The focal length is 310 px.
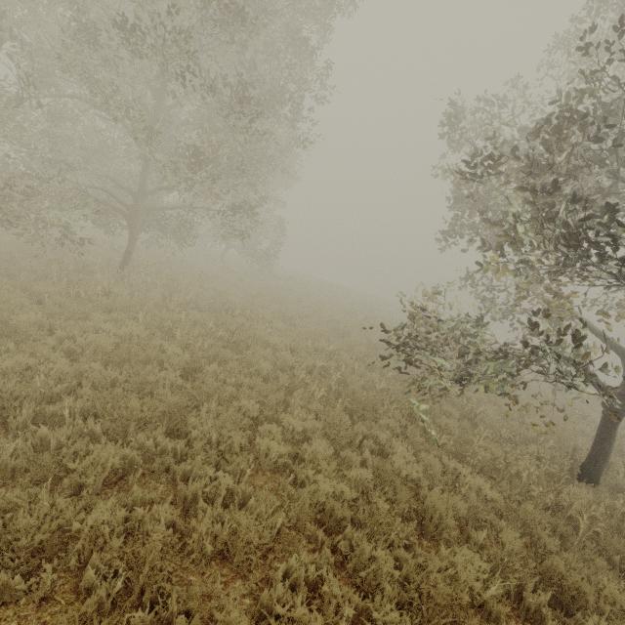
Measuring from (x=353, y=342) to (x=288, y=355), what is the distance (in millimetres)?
5075

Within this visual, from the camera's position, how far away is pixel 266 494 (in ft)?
15.6

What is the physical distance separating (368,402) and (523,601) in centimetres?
460

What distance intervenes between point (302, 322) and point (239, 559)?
10735mm

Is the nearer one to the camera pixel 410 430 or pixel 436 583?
pixel 436 583

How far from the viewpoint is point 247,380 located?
727cm

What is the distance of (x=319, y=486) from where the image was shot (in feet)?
15.4

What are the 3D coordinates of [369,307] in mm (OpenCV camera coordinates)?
(5193, -488, 28406)

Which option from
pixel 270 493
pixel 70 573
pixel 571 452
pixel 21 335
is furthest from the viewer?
pixel 571 452

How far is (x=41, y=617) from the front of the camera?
106 inches

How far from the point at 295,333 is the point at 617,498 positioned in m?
10.1

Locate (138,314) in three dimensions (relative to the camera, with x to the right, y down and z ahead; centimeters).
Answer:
(-478, 7, 857)

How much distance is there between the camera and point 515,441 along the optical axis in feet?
29.5

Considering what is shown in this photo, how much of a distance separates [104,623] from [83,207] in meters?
10.8

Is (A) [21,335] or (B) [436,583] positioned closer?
(B) [436,583]

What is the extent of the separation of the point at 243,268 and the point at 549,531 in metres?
24.5

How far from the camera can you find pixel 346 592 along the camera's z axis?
338cm

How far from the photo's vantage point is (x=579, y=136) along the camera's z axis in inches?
173

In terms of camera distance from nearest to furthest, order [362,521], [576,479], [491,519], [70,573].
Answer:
[70,573] < [362,521] < [491,519] < [576,479]

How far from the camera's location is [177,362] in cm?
668

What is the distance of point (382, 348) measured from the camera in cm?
1461
